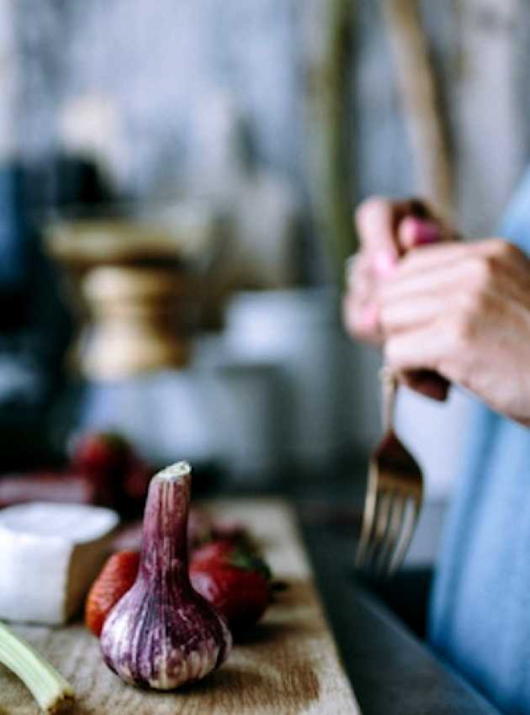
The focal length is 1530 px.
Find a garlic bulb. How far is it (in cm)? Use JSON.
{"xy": [164, 601], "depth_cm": 56.6}
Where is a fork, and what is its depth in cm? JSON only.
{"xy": [389, 495], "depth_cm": 71.3}
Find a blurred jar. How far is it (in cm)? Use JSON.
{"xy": [298, 362], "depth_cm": 125.0}
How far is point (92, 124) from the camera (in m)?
1.374
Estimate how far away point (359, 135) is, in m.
1.451
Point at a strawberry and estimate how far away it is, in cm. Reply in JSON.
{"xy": [232, 583], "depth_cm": 62.6}
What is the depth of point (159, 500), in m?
0.566
